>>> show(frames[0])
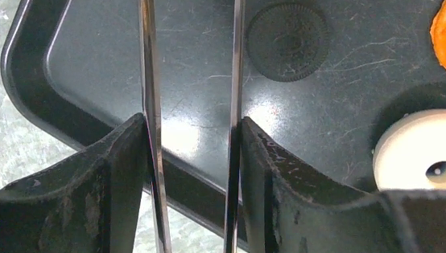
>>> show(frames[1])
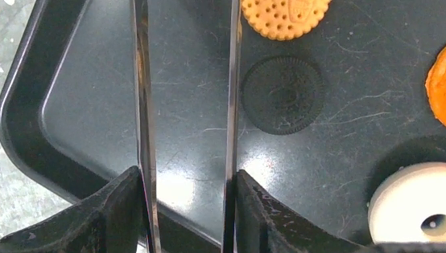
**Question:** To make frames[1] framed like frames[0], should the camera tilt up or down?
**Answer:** down

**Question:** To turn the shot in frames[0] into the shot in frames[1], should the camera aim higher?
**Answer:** yes

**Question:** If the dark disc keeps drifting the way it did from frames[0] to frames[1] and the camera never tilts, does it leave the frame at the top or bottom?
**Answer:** bottom

